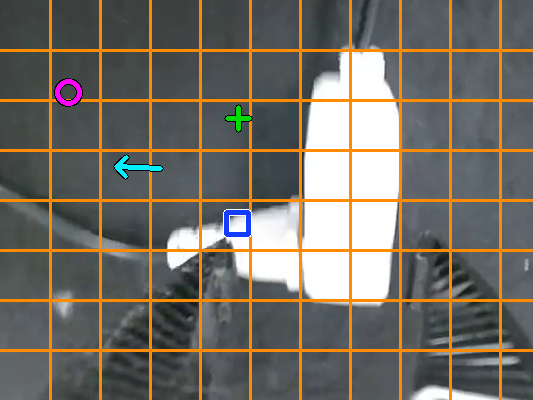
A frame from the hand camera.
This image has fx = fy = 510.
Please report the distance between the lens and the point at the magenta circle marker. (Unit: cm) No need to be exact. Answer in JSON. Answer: {"answer_cm": 13}
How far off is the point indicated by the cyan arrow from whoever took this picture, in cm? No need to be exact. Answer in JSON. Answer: {"answer_cm": 14}
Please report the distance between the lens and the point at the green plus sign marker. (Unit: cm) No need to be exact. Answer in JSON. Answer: {"answer_cm": 14}
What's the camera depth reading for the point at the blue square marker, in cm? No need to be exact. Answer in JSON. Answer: {"answer_cm": 15}
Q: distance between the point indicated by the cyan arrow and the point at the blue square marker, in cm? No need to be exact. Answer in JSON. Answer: {"answer_cm": 4}
